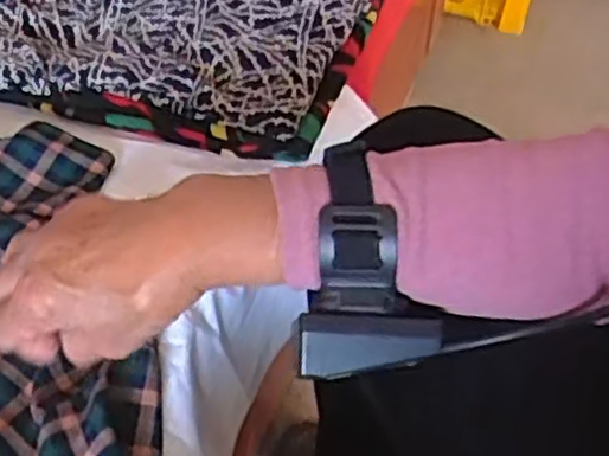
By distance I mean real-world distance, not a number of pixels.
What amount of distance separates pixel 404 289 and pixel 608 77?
1144 mm

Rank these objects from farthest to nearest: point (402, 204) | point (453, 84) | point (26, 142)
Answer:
point (453, 84) > point (26, 142) > point (402, 204)

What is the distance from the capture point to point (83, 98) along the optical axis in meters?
0.630

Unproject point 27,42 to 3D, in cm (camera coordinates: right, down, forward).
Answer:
(-23.1, -15.4, 65.9)

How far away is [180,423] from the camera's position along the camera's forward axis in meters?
0.481

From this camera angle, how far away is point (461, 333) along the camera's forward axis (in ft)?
1.381

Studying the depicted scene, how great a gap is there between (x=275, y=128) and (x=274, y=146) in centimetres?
1.5

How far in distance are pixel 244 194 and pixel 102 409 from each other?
144mm

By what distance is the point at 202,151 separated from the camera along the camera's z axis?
2.038ft

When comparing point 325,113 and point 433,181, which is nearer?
point 433,181

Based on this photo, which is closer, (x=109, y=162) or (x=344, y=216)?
(x=344, y=216)

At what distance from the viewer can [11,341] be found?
0.430 m

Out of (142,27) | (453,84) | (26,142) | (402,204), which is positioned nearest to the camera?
(402,204)

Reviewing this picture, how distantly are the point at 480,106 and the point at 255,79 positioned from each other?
33.75 inches

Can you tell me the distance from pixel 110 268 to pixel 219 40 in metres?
0.299

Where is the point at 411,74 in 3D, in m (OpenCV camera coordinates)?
(0.171, -0.248, 1.328)

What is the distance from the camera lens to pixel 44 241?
0.421 m

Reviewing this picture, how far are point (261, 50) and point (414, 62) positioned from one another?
0.727 m

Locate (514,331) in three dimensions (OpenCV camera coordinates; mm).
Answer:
(99, 48, 416)

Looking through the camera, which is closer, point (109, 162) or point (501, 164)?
point (501, 164)

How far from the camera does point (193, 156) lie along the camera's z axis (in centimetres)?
62.0

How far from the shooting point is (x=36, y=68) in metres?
0.634

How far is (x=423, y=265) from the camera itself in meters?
0.400
